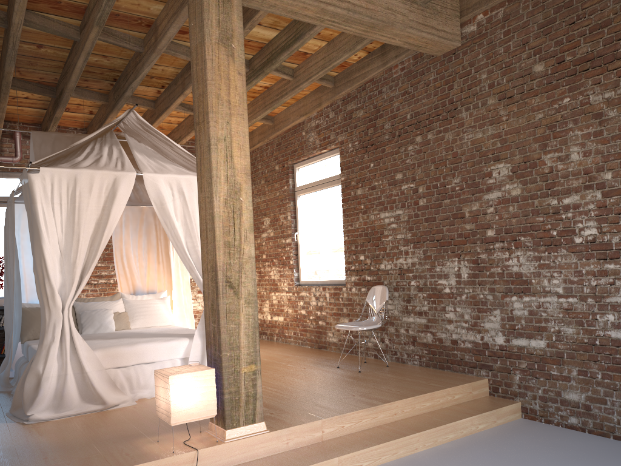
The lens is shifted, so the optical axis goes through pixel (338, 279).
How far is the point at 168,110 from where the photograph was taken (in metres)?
6.70

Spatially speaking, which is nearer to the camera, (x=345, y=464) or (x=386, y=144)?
(x=345, y=464)

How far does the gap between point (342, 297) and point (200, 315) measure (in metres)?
3.08

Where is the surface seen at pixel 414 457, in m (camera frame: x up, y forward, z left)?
(-1.31, 3.95, -0.58)

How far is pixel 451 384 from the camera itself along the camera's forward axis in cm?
488

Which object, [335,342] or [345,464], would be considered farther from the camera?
[335,342]

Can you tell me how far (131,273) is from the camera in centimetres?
702

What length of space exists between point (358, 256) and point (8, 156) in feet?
15.7

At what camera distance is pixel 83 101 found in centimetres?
688

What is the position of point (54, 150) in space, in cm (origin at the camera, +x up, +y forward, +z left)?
(126, 523, 277)

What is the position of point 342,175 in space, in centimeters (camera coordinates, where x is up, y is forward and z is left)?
(132, 680, -6)

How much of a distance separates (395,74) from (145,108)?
3.55 metres

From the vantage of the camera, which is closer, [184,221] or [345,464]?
[345,464]

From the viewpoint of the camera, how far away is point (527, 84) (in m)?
4.56

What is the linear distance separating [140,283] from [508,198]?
4.80m

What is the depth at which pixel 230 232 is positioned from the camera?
11.9ft

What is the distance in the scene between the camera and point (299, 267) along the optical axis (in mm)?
7927

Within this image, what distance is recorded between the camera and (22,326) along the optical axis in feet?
19.9

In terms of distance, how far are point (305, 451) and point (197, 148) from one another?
7.42ft

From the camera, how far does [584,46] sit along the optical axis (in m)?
4.13

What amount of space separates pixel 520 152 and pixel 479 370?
2.05 meters

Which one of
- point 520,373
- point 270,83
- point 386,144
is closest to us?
point 520,373

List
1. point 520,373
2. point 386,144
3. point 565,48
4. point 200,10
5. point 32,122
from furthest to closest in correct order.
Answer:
1. point 32,122
2. point 386,144
3. point 520,373
4. point 565,48
5. point 200,10
